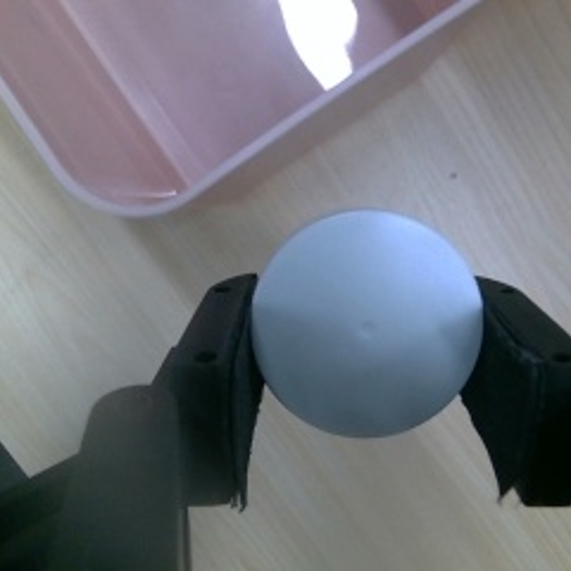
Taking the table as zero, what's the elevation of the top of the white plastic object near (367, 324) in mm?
172

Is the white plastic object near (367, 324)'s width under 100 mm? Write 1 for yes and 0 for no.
1

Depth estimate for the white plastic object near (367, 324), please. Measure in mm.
99

